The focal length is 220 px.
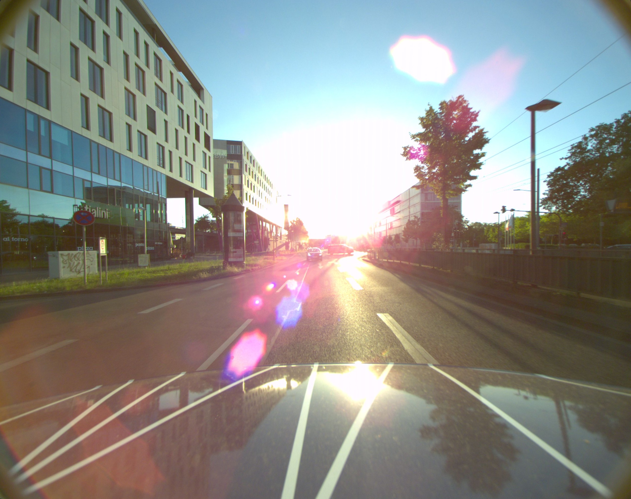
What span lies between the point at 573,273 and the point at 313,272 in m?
11.7

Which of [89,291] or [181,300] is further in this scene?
[89,291]

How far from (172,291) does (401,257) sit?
12516 millimetres

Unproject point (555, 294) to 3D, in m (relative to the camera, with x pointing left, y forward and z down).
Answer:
(-5.25, 4.87, 0.93)

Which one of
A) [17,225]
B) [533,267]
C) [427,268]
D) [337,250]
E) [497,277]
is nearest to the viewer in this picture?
[533,267]

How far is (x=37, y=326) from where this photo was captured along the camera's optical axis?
515 cm

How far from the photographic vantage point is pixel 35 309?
6562 mm

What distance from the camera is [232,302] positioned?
7.10 metres

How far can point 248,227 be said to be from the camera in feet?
253

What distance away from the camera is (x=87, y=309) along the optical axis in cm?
648

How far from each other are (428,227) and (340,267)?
59822mm

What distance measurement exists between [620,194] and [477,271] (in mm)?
25863

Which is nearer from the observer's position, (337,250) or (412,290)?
(412,290)

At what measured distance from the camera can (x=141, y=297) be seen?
807 cm

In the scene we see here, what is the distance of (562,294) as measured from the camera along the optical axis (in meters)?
4.70

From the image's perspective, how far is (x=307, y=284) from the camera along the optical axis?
10233 mm

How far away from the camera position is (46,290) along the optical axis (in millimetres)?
8229

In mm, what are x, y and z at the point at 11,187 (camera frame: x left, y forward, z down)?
(18814, 13649, -3989)

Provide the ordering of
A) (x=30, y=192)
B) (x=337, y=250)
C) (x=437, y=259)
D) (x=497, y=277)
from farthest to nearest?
(x=337, y=250), (x=30, y=192), (x=437, y=259), (x=497, y=277)

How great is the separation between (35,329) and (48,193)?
1739cm

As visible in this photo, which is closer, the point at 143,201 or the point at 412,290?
the point at 412,290

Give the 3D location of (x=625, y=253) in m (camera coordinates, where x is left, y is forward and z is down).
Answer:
(-17.90, 12.84, 0.11)

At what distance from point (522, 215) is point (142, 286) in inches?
4270
